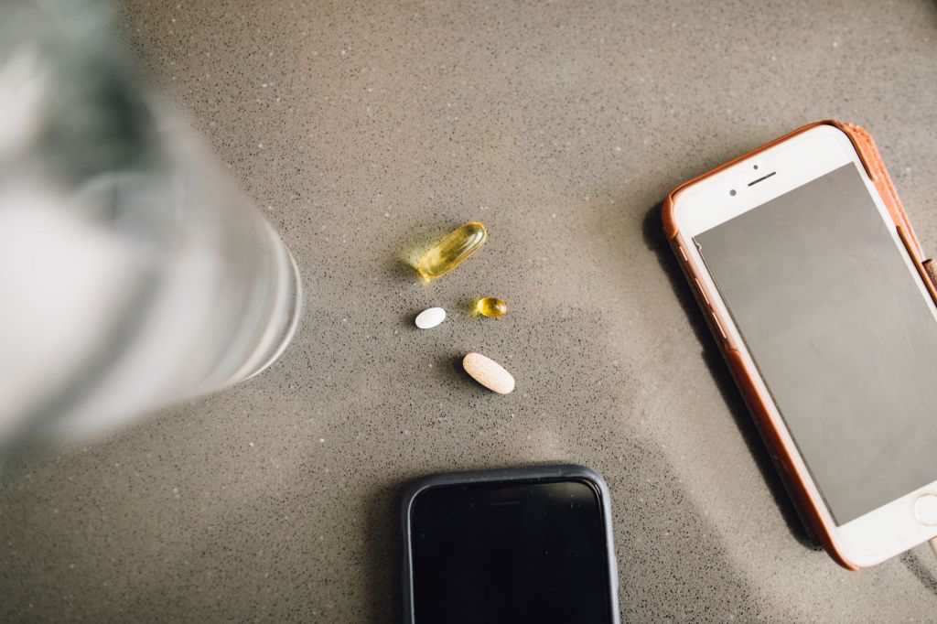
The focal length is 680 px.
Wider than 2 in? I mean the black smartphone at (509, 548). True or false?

True

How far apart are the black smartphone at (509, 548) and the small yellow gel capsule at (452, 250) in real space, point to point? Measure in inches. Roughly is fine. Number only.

4

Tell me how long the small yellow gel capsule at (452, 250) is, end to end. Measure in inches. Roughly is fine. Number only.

1

